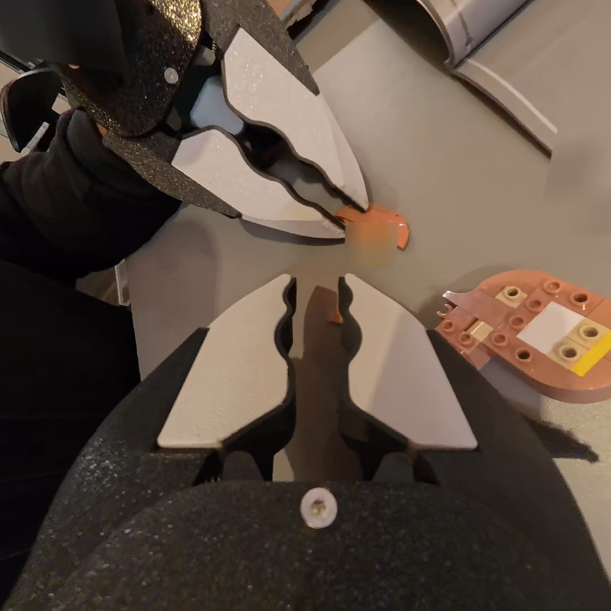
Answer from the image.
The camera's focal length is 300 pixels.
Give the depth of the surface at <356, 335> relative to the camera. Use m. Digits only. 0.096
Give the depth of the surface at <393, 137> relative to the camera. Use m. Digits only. 0.165
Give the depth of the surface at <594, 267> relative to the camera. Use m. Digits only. 0.105
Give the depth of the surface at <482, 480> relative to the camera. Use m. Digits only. 0.057
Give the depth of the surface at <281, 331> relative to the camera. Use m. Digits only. 0.096
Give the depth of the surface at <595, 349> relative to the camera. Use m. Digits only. 0.082
